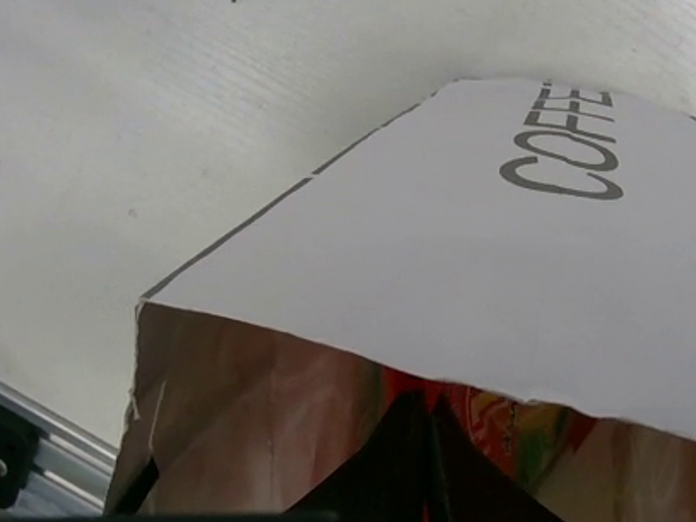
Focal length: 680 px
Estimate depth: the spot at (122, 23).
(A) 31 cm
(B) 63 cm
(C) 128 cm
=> (A)
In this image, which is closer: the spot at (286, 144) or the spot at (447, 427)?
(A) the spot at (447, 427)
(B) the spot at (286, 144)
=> (A)
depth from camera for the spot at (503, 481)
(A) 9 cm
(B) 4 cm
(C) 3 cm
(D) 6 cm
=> (A)
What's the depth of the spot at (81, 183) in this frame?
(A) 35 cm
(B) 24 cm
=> (A)
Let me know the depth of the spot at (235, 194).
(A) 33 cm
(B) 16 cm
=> (A)
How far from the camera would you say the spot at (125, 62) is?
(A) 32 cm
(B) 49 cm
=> (A)
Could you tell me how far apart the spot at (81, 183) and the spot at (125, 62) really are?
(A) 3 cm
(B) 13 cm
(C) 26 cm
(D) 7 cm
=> (D)
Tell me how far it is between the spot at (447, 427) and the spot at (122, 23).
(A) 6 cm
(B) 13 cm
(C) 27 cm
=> (C)
